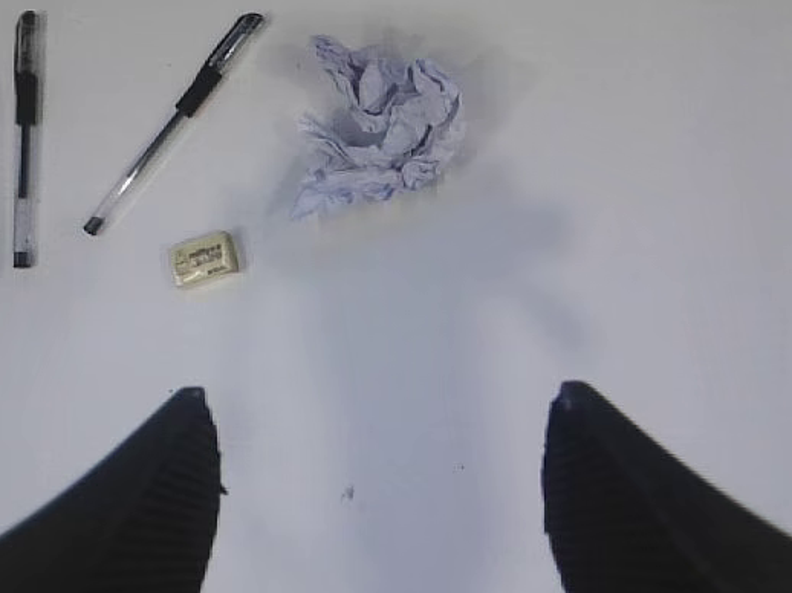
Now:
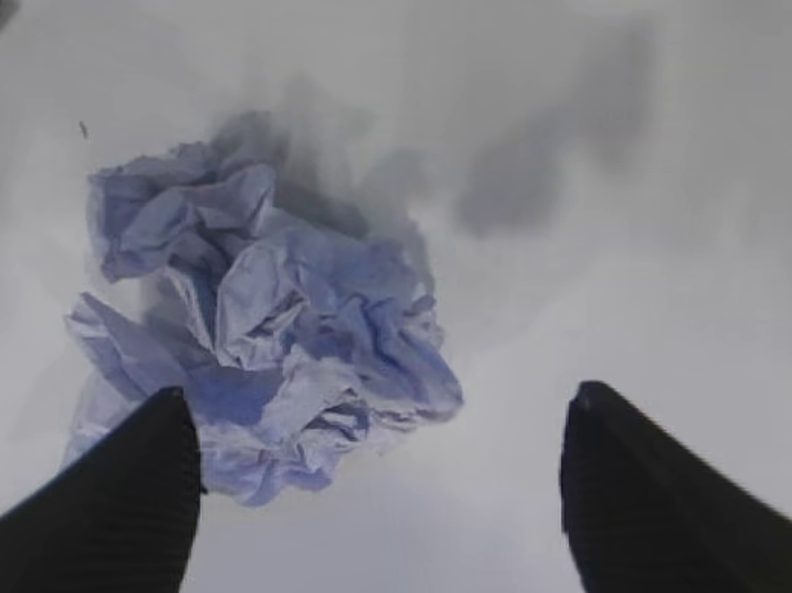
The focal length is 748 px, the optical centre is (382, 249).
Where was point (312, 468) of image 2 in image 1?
[408, 185]
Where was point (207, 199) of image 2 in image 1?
[353, 55]
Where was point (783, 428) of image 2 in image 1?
[654, 143]
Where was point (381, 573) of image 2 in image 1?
[455, 259]
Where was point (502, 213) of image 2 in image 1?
[489, 65]
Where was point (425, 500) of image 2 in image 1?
[472, 213]
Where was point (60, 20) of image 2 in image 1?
[289, 23]
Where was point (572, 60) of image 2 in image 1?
out of view
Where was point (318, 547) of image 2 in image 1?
[420, 249]
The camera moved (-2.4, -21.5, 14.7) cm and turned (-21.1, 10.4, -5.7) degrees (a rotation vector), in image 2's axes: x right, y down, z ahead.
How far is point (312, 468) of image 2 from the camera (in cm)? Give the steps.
Match in image 1: (408, 185)
Lens distortion: small
With the camera's turn undone = (408, 185) rotated by (21.1, -10.4, 5.7) degrees = (287, -122)
Parallax in y = -122 - 468 = -590 px
Pixels from centre = -122 - 249 = -371 px
Depth = (focal length * move down - pixels from centre * move ahead) / parallax = (748 * (-21.5) - (-371) * 14.7) / (-590) = (-16082 - (-5453.7)) / (-590) = -10628.3 / (-590) = 18.0 cm
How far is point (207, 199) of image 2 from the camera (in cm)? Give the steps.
Match in image 1: (353, 55)
Lens distortion: small
With the camera's turn undone = (353, 55) rotated by (21.1, -10.4, 5.7) degrees = (234, -308)
Parallax in y = -308 - 199 = -507 px
Pixels from centre = -308 - 249 = -557 px
Depth = (focal length * move down - pixels from centre * move ahead) / parallax = (748 * (-21.5) - (-557) * 14.7) / (-507) = (-16082 - (-8187.9)) / (-507) = -7894.1 / (-507) = 15.6 cm
